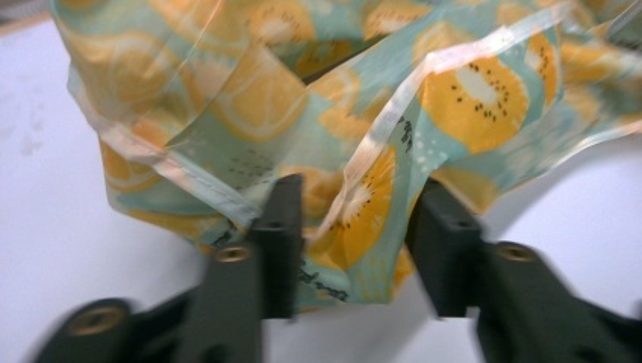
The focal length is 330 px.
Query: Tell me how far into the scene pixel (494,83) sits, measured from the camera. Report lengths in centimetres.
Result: 9.3 centimetres
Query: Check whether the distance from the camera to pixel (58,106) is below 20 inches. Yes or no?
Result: yes
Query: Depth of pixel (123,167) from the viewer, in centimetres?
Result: 9.0 centimetres
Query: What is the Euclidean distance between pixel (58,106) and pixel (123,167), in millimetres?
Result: 205 millimetres
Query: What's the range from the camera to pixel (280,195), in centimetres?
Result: 8.9 centimetres
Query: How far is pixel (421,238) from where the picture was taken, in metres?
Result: 0.084 metres
